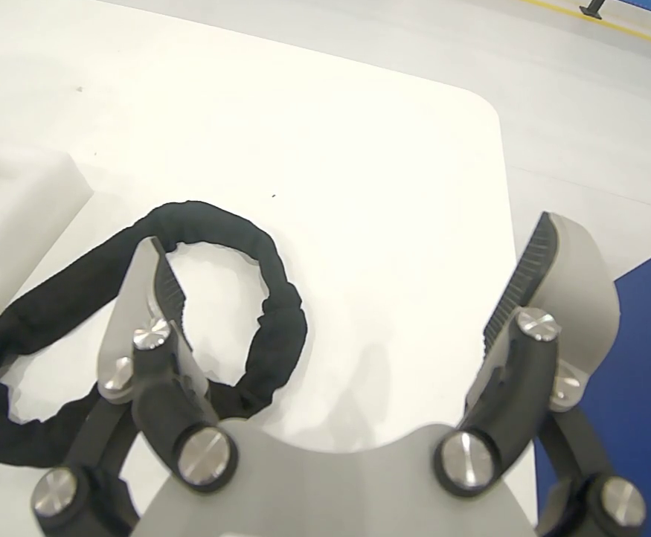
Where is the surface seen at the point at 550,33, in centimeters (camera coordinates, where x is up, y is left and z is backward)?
(144.5, -140.9, -193.0)

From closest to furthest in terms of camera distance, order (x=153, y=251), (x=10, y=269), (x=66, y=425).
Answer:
(x=153, y=251), (x=66, y=425), (x=10, y=269)

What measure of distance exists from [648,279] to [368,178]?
35.1cm

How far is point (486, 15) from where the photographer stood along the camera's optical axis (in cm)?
193.4

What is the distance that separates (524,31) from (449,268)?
2.389 m

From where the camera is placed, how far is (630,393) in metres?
0.376

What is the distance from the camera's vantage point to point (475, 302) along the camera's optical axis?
11.89 inches

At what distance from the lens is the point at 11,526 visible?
0.193 meters

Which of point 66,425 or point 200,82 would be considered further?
point 200,82

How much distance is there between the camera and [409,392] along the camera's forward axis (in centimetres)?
26.2

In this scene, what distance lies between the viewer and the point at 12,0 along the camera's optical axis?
41.1 cm

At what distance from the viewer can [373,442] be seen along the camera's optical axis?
0.245 metres

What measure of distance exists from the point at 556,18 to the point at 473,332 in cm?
284.9

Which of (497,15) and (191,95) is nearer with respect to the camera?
(191,95)

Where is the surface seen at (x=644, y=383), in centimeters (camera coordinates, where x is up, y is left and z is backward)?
(-12.1, -33.1, -36.2)

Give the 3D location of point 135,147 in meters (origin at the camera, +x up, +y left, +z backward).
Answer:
(0.118, 0.185, -0.328)

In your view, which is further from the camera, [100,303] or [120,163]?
[120,163]

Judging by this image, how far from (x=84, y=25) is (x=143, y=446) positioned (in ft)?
1.658

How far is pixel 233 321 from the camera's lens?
268 millimetres

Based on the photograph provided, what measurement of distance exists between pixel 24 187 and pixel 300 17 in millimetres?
1897

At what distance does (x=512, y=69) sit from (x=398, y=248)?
6.228 ft

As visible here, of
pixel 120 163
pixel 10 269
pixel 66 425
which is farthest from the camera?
pixel 120 163

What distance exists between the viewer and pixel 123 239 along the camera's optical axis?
26.3 centimetres
